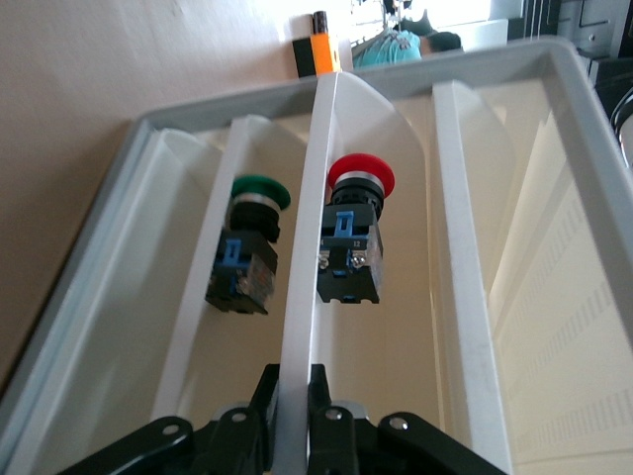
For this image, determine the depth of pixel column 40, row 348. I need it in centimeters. 19.3 cm
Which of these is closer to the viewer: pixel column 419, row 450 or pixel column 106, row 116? pixel column 419, row 450
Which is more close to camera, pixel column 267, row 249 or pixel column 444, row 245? pixel column 444, row 245
